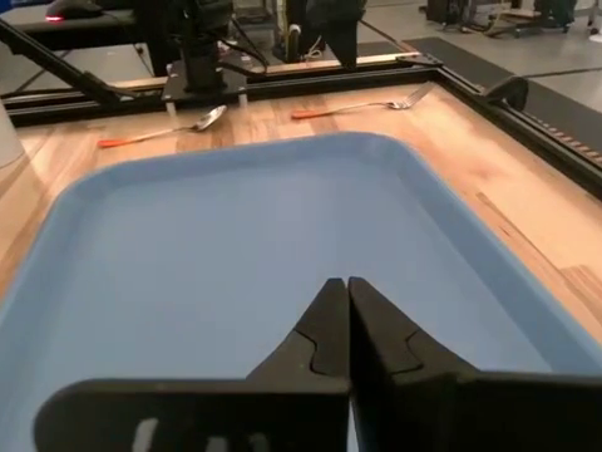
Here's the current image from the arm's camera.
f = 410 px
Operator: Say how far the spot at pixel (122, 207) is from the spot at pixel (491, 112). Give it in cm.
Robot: 46.0 cm
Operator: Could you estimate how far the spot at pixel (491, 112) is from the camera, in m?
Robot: 0.527 m
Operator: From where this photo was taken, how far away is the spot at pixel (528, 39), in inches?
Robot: 159.4 in
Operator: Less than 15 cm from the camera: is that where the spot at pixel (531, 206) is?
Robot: no
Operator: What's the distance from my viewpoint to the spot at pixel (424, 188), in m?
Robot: 0.382 m
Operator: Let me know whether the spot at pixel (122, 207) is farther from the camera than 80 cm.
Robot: no
